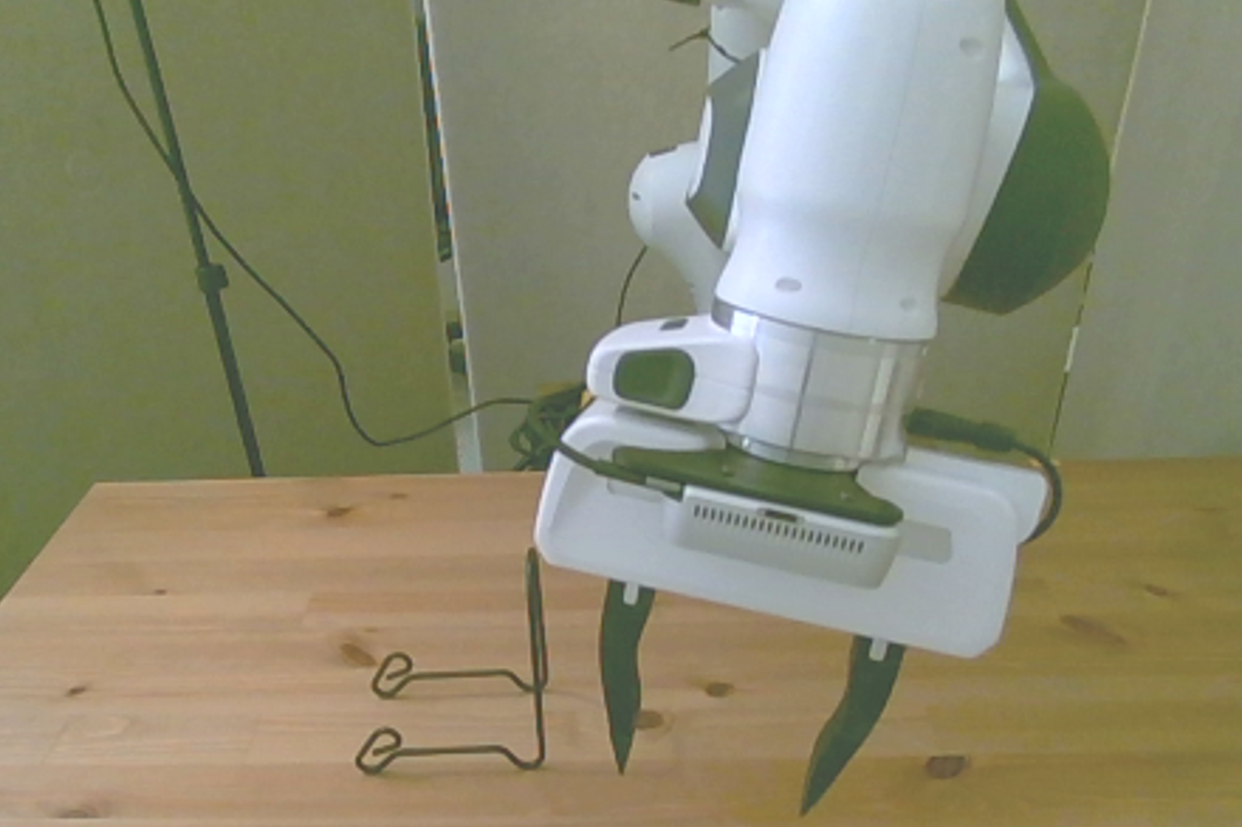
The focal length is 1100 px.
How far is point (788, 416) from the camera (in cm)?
40.6
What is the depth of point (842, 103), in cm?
36.7
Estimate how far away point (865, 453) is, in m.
0.41
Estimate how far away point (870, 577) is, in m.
0.45
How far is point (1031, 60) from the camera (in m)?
0.51
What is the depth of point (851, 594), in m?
0.45
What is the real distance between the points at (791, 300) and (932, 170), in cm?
6.3
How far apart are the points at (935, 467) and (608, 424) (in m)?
0.13
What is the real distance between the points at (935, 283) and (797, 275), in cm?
5.5
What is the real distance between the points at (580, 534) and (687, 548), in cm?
4.6
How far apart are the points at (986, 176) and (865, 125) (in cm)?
11.0
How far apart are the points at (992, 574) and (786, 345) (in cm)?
12.8
